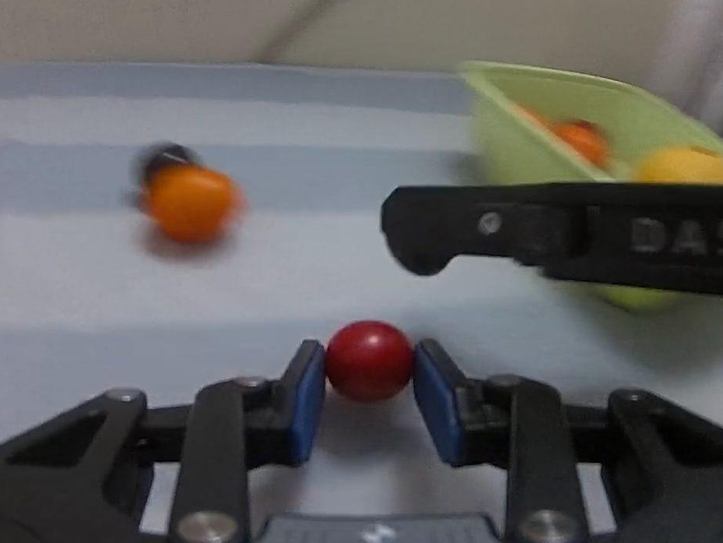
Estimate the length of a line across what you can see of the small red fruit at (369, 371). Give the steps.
Real size ~ 2.1 cm
Endpoints: (369, 320), (369, 403)
Size in pixels = 403 - 320 = 83 px
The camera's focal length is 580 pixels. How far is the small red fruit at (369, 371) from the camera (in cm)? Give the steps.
Depth = focal length * real size / size in pixels = 580 * 2.1 / 83 = 14.7 cm
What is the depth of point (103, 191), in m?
0.225
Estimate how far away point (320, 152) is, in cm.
29.7
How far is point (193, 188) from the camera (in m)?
0.201
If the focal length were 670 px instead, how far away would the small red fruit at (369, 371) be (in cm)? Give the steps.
Depth = focal length * real size / size in pixels = 670 * 2.1 / 83 = 17.0 cm
